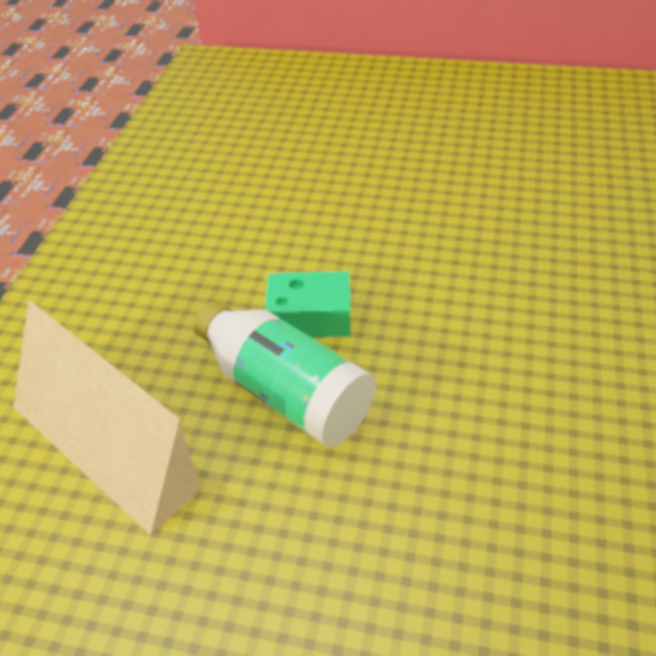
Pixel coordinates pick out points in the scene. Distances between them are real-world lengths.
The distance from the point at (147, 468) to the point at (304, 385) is 11.1 cm.
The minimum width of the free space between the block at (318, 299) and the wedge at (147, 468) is 12.4 cm.
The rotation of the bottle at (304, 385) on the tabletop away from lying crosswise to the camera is 41°.
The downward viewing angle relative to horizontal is 47°.
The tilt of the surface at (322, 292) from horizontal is 0°.
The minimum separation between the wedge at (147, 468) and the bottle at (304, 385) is 6.7 cm.
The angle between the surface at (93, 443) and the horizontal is 61°.
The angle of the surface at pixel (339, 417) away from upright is 0°.
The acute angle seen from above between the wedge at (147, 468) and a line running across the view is 41°.
